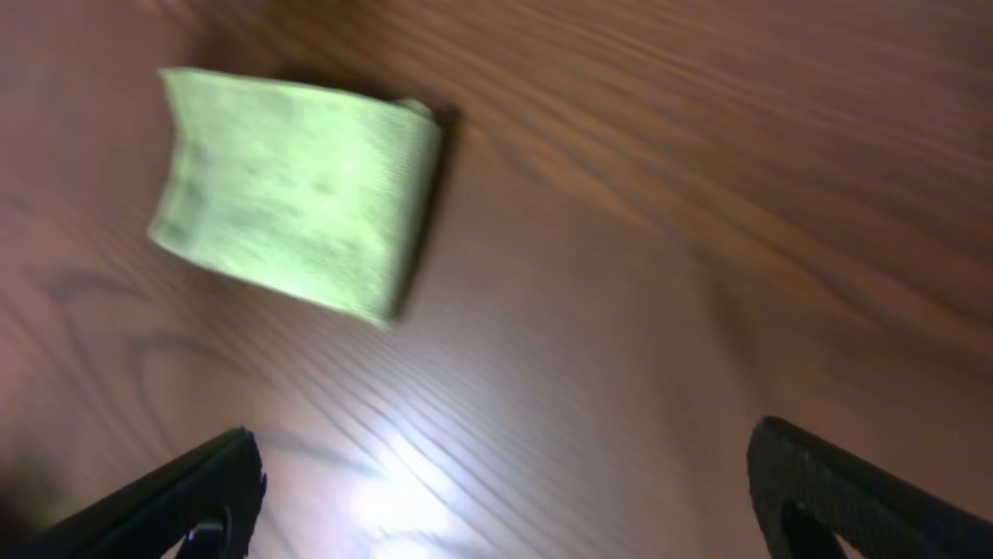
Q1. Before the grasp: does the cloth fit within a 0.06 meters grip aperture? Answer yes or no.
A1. No.

